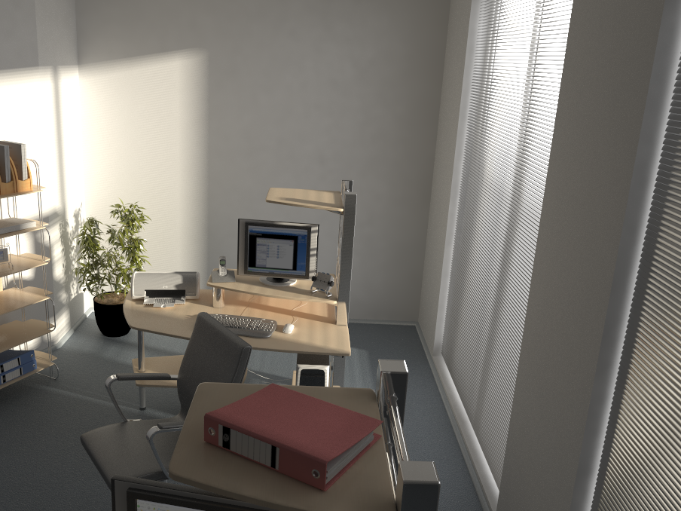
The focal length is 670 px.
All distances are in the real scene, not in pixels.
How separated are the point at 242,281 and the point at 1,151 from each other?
1.69m

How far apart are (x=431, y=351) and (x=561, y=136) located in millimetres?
2965

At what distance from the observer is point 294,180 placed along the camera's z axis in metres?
5.80

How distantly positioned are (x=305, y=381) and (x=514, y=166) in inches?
69.1

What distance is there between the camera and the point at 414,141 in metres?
5.74

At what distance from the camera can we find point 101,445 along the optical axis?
3.10m

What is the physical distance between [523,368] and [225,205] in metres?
3.39

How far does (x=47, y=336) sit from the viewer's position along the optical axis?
4.71m

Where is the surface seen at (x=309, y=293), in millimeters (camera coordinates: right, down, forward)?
(-193, 241, 4235)

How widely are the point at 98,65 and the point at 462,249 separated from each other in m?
3.29

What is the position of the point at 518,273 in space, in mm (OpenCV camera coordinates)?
(942, 94, 3523)

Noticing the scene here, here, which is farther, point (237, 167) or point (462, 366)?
point (237, 167)

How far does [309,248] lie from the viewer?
14.0 feet

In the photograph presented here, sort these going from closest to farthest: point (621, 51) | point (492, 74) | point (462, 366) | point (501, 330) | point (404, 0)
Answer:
point (621, 51)
point (501, 330)
point (492, 74)
point (462, 366)
point (404, 0)

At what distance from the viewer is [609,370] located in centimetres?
241

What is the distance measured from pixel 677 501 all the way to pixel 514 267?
1.78 m

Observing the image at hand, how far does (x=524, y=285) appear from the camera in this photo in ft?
11.3

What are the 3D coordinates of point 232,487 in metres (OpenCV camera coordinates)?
(-0.22, 0.47, 1.37)

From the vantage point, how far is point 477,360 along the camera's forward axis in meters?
4.28

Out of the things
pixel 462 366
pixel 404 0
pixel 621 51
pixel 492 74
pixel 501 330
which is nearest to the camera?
pixel 621 51

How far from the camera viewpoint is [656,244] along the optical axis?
2159 millimetres

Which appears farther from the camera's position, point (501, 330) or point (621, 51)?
point (501, 330)

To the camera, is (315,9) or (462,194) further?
(315,9)
